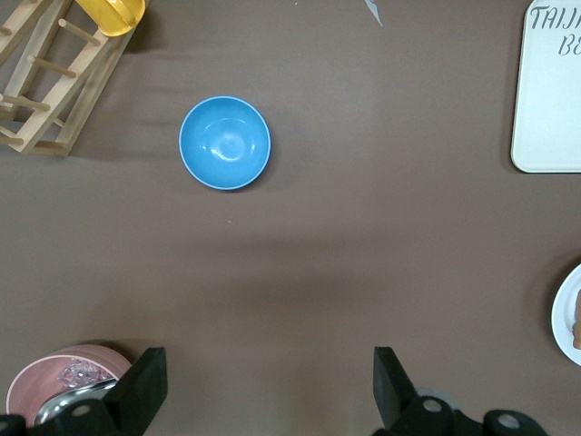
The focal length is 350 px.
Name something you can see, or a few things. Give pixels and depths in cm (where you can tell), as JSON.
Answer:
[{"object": "plate", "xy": [568, 319]}, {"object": "blue bowl", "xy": [224, 143], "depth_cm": 54.7}, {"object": "tray", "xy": [550, 100], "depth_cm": 54.7}, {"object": "pink bowl", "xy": [54, 381], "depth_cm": 60.2}]

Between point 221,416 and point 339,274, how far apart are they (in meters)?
0.35

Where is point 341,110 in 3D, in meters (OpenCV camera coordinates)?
(0.076, -0.176, 0.553)

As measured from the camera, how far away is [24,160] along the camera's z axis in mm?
569

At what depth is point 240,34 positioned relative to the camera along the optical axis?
535 millimetres

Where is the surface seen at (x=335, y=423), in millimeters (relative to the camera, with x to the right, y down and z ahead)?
(77, 372, 646)

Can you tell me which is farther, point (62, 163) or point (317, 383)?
point (317, 383)

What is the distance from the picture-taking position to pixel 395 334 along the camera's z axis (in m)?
0.61

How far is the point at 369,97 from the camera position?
1.802ft

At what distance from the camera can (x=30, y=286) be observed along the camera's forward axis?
1.987 feet

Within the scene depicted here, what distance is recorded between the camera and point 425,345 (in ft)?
2.03

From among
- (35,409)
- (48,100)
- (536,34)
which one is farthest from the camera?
(35,409)

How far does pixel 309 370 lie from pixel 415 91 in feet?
1.65

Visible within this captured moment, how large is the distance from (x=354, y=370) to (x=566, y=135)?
20.59 inches

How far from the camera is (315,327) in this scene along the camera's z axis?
0.61m

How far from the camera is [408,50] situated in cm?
53.7

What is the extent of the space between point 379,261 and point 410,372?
217 mm

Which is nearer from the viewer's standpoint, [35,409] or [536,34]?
[536,34]
